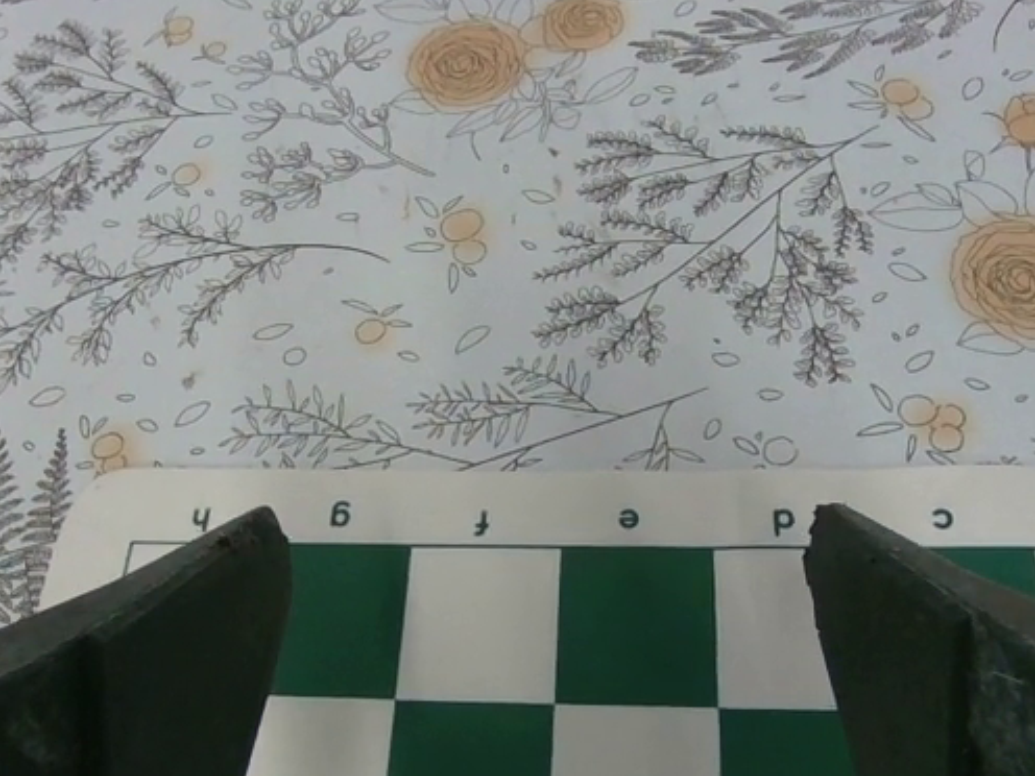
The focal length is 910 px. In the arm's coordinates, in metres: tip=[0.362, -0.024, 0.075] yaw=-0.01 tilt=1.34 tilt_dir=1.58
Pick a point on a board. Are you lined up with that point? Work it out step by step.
Board: pixel (551, 735)
Going straight down, the gripper lands at: (578, 626)
Error right in the image ≈ -0.007 m
Error up in the image ≈ -0.024 m
Image right, in the arm's axes = (cos(yaw), sin(yaw)) = (cos(-0.01), sin(-0.01)) = (1.000, -0.010)
Image up, in the arm's axes = (-sin(yaw), cos(yaw)) = (0.010, 1.000)
Move = error right * image right + error up * image up = -0.007 * (1.000, -0.010) + (-0.024) * (0.010, 1.000) = (-0.007, -0.024) m
Goal = tip + move = (0.362, -0.024) + (-0.007, -0.024) = (0.355, -0.048) m
Distance to move = sqrt((-0.007)^2 + (-0.024)^2) = 0.025 m
Lined up (within 0.02 m)? 0.025 >= 0.02, so no
